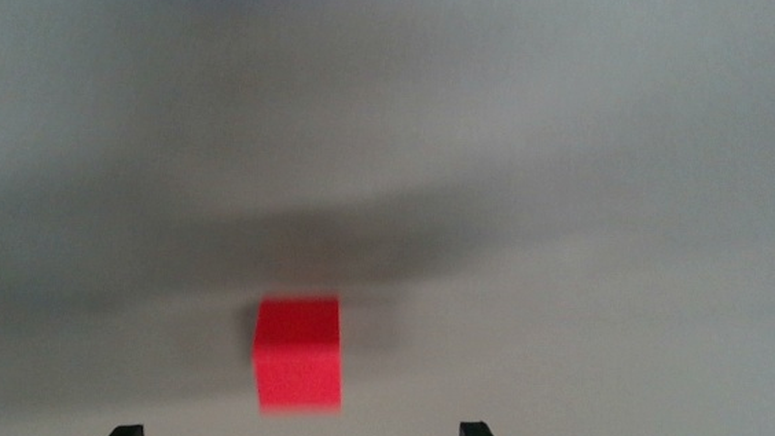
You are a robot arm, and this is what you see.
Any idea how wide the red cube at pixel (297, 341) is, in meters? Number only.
0.035
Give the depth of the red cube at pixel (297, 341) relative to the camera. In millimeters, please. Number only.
221
